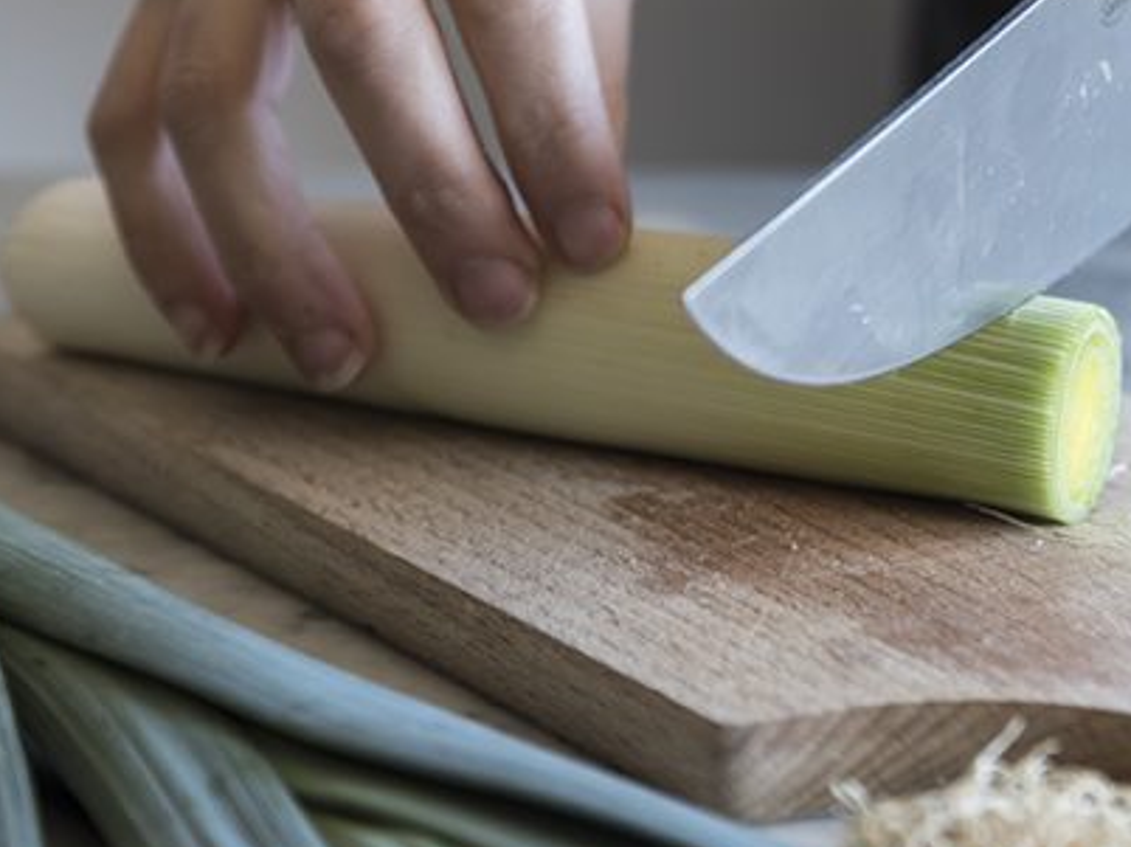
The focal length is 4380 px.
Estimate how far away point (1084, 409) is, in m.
0.92
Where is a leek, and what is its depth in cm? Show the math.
Position in the image: (642, 370)
Opposite edges: (1, 265), (1109, 440)
Apparent size = √((1109 − 1)² + (440 − 265)²) = 1122 px
Physical size ≈ 24.4 cm
Depth = focal length × physical size / apparent size = 4380 × 24.4 / 1122 = 95.3 cm
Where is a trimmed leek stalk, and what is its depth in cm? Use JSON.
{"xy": [246, 657], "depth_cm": 81.3}
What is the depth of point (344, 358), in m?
1.00
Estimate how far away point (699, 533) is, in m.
0.92
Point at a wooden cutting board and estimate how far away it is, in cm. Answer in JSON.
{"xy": [927, 640], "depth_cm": 85.8}
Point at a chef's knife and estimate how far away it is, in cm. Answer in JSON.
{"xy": [1093, 83], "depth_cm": 95.2}
